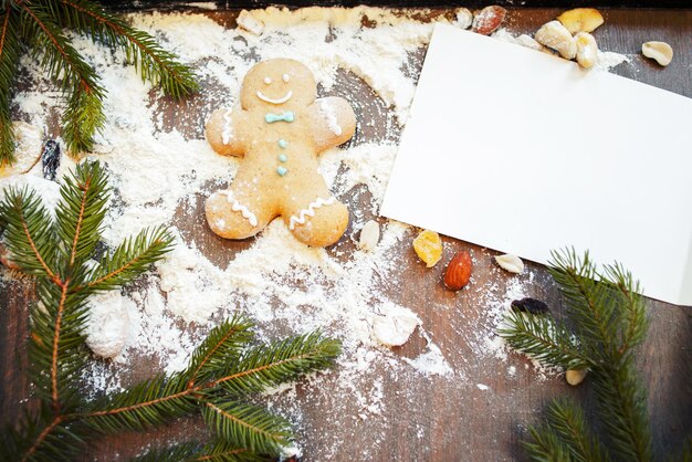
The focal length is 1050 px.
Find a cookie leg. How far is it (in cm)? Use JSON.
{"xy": [234, 216], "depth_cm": 59.8}
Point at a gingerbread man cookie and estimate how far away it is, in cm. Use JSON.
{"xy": [279, 156], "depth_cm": 60.2}
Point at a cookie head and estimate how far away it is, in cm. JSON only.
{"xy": [278, 85], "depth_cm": 61.2}
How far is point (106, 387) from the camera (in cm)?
59.4
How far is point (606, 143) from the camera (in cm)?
63.5
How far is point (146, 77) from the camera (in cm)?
62.8
